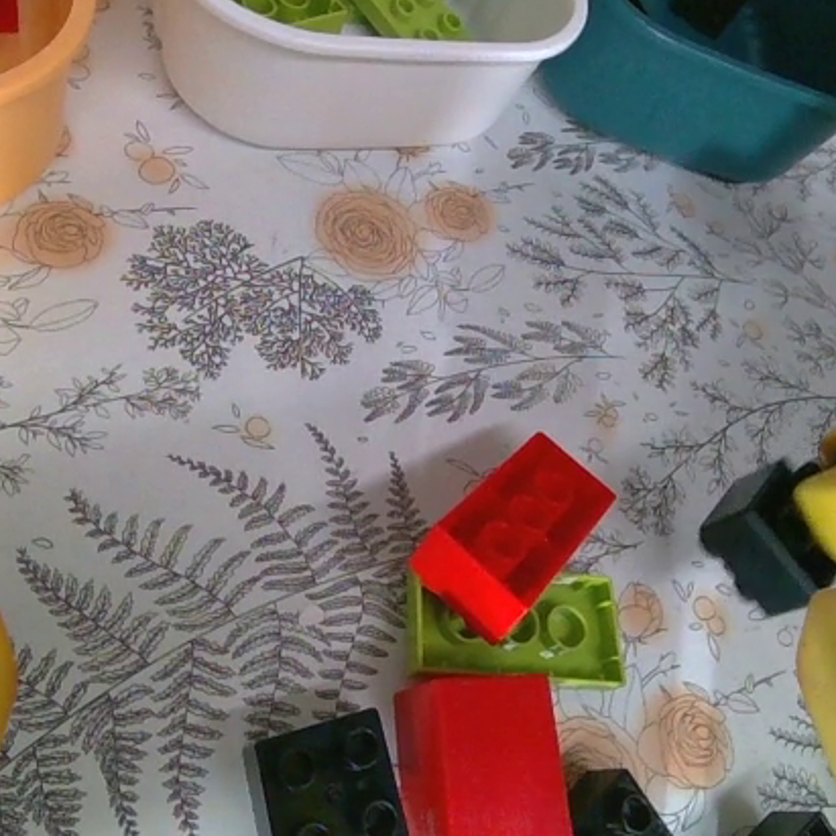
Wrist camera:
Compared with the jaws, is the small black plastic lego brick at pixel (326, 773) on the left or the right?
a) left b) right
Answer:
a) left
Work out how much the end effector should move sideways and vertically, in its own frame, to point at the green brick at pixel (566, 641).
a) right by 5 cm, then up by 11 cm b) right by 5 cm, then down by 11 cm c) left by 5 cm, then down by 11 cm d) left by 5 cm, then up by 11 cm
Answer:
b) right by 5 cm, then down by 11 cm
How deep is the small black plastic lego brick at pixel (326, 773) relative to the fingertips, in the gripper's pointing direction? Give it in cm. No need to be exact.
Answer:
5 cm
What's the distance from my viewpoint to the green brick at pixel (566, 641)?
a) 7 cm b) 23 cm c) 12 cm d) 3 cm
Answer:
b) 23 cm
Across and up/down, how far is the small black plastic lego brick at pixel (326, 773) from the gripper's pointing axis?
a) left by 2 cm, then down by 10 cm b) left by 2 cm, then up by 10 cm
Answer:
a) left by 2 cm, then down by 10 cm
